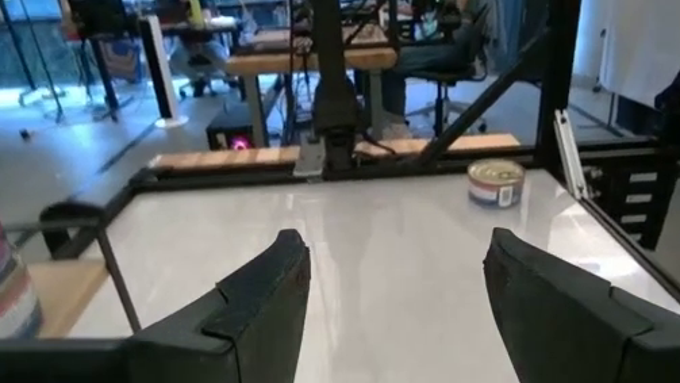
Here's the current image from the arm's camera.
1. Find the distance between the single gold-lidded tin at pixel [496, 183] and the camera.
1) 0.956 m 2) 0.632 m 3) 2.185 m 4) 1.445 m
2)
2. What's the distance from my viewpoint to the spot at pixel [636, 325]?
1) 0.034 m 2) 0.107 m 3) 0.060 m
3)
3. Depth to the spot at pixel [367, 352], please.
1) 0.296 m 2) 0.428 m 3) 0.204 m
2)
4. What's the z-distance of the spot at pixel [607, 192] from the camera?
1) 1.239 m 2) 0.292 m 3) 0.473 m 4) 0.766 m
4)
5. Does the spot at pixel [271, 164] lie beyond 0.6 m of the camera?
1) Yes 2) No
1)
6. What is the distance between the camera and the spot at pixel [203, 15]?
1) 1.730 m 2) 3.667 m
2)
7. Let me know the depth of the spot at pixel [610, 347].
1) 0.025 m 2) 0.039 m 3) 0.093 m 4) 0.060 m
4)
